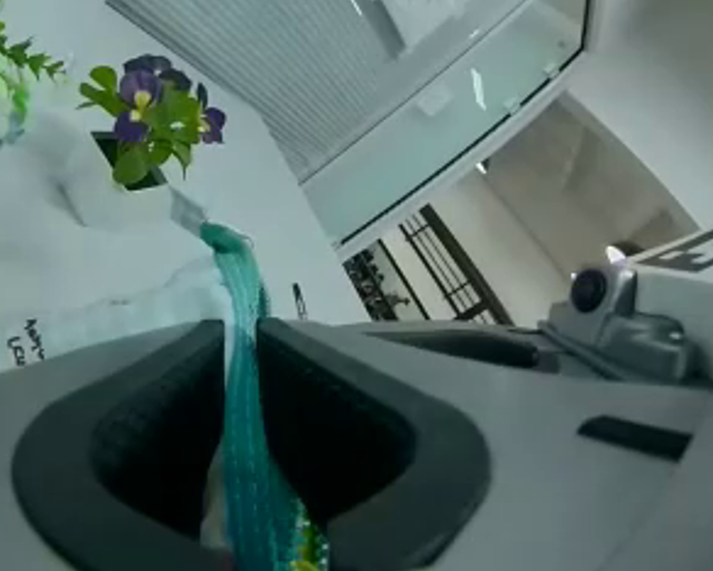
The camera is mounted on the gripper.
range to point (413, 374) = 0.086 m
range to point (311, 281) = 0.656 m
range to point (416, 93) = 1.335 m
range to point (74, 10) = 0.355 m
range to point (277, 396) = 0.113 m
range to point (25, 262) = 0.198 m
